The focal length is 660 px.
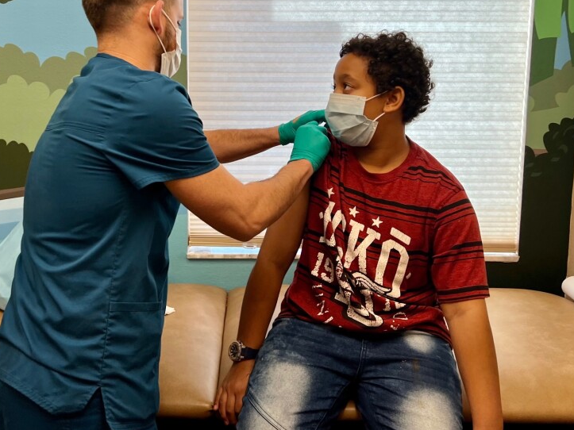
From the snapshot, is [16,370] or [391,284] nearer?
[16,370]

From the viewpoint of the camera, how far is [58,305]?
51.3 inches

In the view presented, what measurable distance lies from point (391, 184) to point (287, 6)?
111 centimetres

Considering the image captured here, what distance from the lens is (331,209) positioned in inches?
67.5

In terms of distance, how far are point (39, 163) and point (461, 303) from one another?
3.34 ft

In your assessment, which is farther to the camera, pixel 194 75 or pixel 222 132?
pixel 194 75

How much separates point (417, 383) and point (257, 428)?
15.6 inches

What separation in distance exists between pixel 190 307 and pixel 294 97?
89cm

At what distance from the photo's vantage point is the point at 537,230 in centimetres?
267

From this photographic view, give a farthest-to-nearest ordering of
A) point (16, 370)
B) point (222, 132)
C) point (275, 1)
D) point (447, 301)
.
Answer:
point (275, 1), point (222, 132), point (447, 301), point (16, 370)

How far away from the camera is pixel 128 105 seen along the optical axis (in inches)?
49.9

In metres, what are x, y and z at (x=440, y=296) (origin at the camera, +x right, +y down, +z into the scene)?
(0.38, 0.20, 1.64)

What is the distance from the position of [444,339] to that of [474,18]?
4.52ft

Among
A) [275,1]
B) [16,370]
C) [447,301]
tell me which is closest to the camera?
[16,370]

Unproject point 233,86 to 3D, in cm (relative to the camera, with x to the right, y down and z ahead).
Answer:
(-21, -49, 254)

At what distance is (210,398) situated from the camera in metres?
1.72

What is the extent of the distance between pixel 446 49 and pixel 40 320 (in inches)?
73.4

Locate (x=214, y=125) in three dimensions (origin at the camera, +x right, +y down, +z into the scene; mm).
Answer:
(-281, -348, 2564)

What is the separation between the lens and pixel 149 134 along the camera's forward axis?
4.17 feet

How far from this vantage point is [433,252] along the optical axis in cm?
166

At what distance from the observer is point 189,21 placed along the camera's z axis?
248 centimetres

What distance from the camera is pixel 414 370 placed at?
162 centimetres

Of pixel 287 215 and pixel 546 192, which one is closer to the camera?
pixel 287 215
